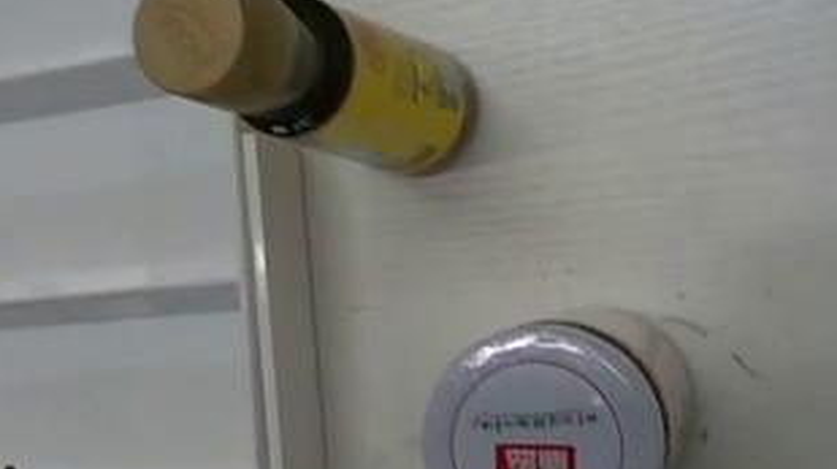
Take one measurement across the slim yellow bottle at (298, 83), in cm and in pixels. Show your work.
Real size ≈ 3.4 cm
Endpoints: (276, 137), (330, 7)
Size in the image = √((330 − 276)² + (137 − 7)²) = 141 px
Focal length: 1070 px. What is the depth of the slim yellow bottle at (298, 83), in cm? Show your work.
Depth = focal length × real size / size in the image = 1070 × 3.4 / 141 = 25.8 cm
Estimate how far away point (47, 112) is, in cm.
41.3
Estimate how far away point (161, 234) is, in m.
0.400
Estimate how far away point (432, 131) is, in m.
0.324
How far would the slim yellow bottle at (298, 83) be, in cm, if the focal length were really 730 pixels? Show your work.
Depth = focal length × real size / size in the image = 730 × 3.4 / 141 = 17.6 cm
